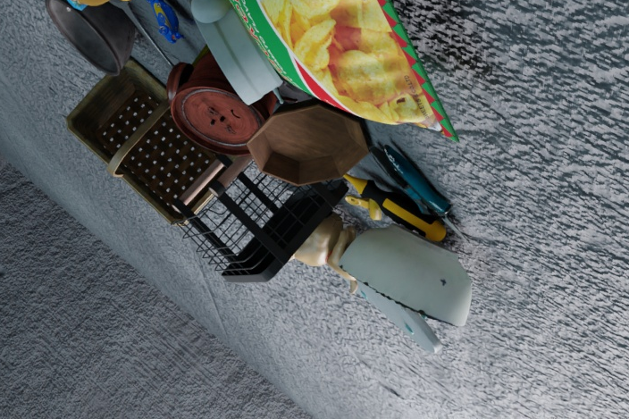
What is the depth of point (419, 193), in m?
0.860
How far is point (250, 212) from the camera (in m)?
1.016
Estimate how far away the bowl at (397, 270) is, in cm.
92.8
